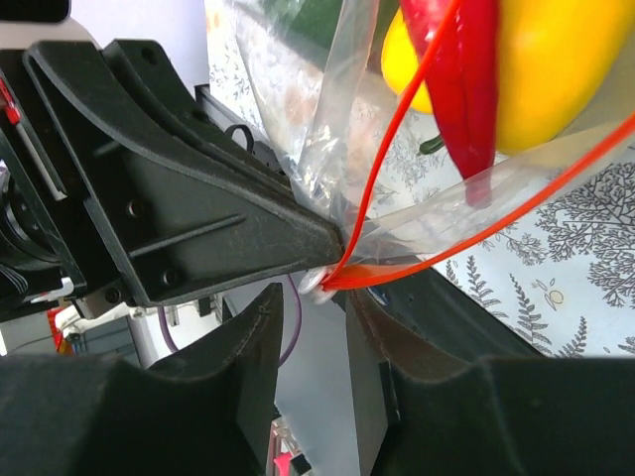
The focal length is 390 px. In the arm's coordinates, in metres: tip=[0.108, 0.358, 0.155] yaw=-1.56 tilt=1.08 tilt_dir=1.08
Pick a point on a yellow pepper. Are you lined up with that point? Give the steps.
Yellow pepper: at (559, 45)
Spot straight below the gripper: (530, 222)
Gap right in the picture ≈ 0.045 m
Gap up in the picture ≈ 0.085 m
Picture right, in the arm's axes = (cos(yaw), sin(yaw)) = (cos(-1.56), sin(-1.56)) = (0.011, -1.000)
Picture up, in the arm's axes = (-sin(yaw), cos(yaw)) = (1.000, 0.011)
Move = gap right * picture right + gap up * picture up = 0.045 * (0.011, -1.000) + 0.085 * (1.000, 0.011) = (0.085, -0.044) m
Goal = tip + move = (0.108, 0.358) + (0.085, -0.044) = (0.193, 0.314) m
Length of the move = sqrt(0.085^2 + (-0.044)^2) = 0.096 m
Lined up (within 0.02 m)? 0.096 >= 0.02, so no
